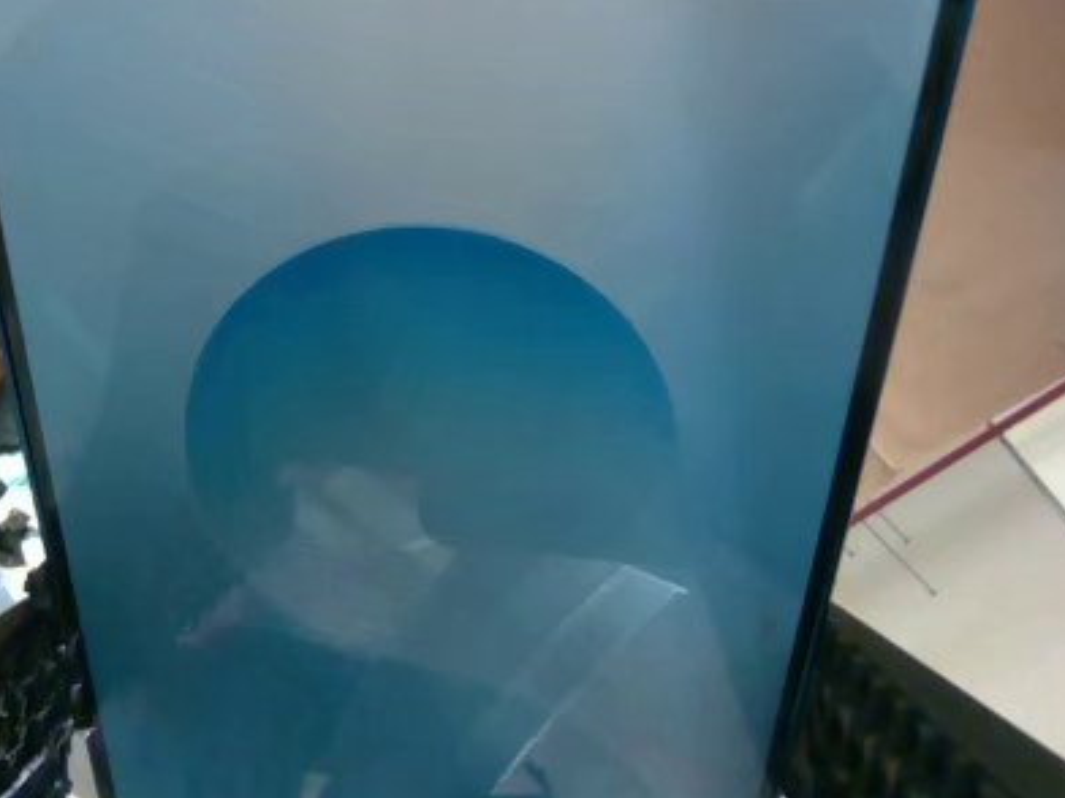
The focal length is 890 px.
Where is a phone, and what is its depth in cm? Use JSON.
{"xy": [449, 134], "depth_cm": 7.0}
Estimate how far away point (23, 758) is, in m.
0.082
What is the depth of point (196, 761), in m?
0.093
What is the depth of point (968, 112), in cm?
78.2
